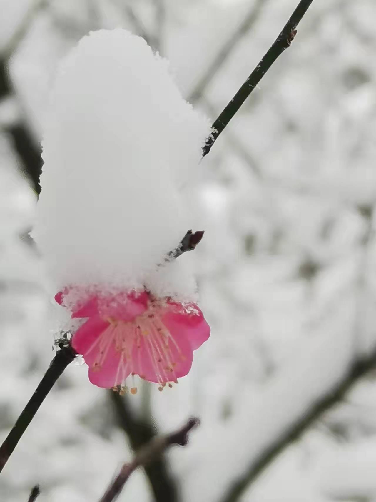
The true length of the pink plum blossom at (135, 336), not its pixel size, is 0.026 metres.
The true length of the flower petal at (100, 353), not its pixel size, is 0.012 metres.
A string stretched from the pink plum blossom at (135, 336) to the flower petal at (100, 353) would measure 0.007 metres.
